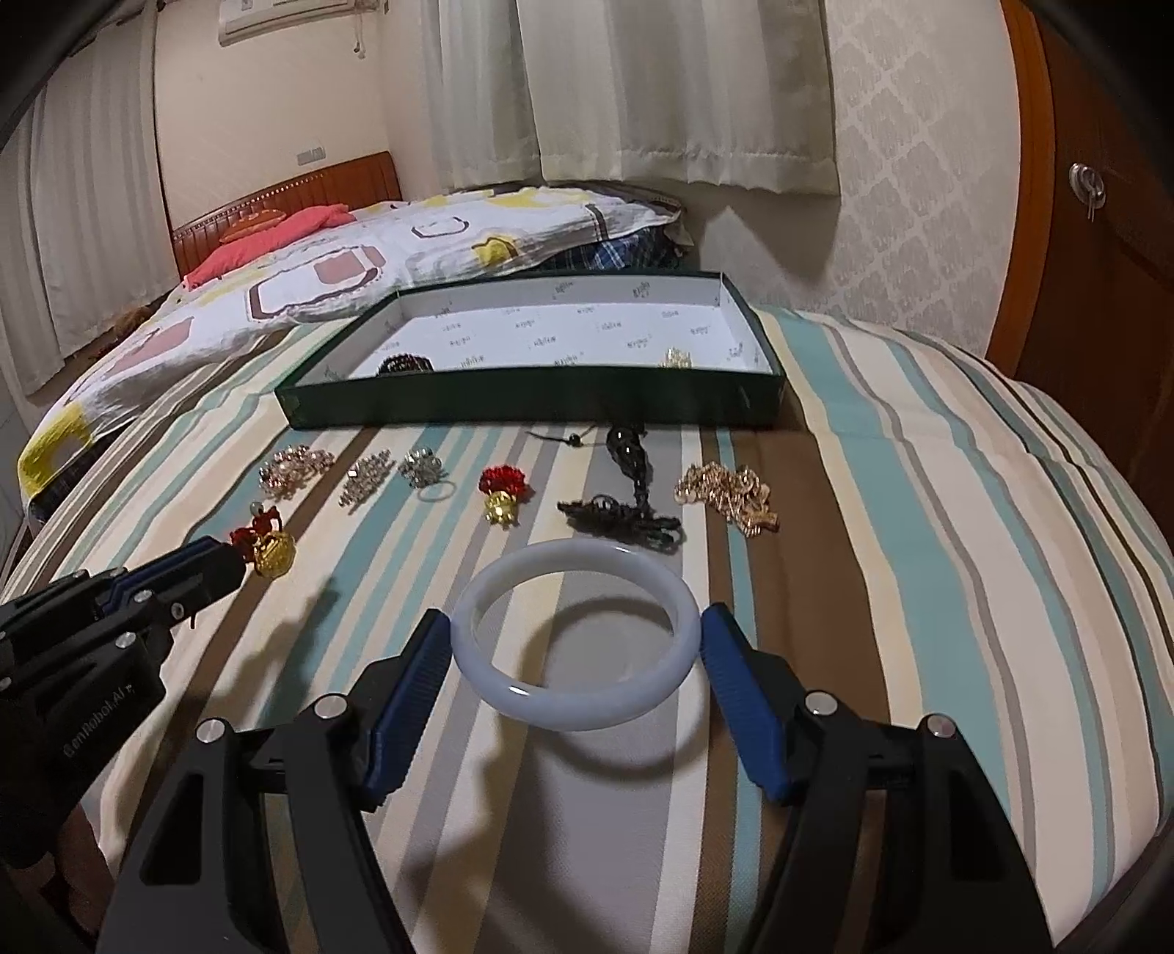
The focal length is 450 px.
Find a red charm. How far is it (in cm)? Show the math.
Location: (507, 478)
Opposite edges: (481, 475), (527, 486)
Size in the image = sqrt((527 - 481)^2 + (486 - 475)^2) = 47 px
True size ≈ 2.2 cm
Distance from the camera = focal length * true size / size in the image = 450 * 2.2 / 47 = 21.1 cm
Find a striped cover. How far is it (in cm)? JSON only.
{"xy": [955, 591], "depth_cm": 14.1}
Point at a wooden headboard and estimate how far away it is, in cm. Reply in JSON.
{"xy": [365, 180], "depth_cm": 188.2}
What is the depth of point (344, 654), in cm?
14.8
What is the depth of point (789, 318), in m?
0.35
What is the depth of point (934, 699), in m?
0.11
